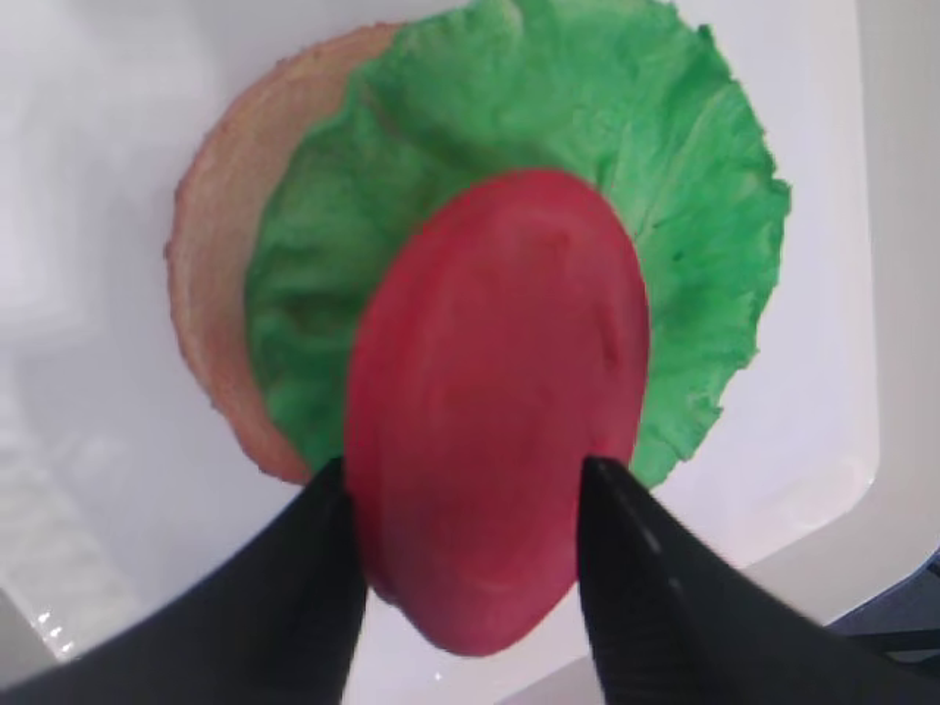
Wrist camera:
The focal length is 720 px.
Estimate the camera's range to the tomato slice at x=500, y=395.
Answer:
112 mm
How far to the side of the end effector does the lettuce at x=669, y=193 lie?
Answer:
Right by 38 mm
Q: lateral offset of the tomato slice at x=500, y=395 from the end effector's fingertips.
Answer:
Right by 3 mm
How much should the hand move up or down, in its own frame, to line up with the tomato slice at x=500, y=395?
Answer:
Up by 18 mm
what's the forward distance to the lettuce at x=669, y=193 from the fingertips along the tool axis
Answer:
38 mm
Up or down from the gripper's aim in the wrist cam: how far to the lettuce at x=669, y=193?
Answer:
Up by 42 mm
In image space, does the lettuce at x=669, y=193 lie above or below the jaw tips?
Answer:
Above
